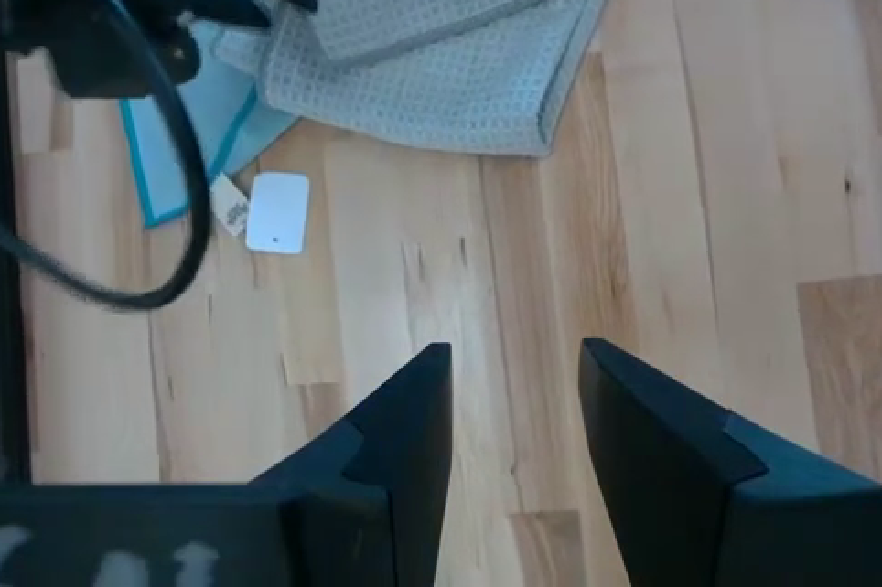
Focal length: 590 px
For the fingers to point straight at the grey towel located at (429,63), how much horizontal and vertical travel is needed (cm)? Left 2.9 cm, then up 4.8 cm.
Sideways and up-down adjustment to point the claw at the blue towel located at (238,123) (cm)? Left 15.1 cm, then up 1.1 cm.
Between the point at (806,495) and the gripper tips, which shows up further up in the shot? The gripper tips.
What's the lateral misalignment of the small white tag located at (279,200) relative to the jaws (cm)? Left 12.3 cm.
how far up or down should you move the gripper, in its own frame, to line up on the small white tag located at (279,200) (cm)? Down 3.4 cm.
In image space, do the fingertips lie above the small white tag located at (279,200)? No.
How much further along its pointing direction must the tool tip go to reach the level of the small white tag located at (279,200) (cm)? 26.7 cm.
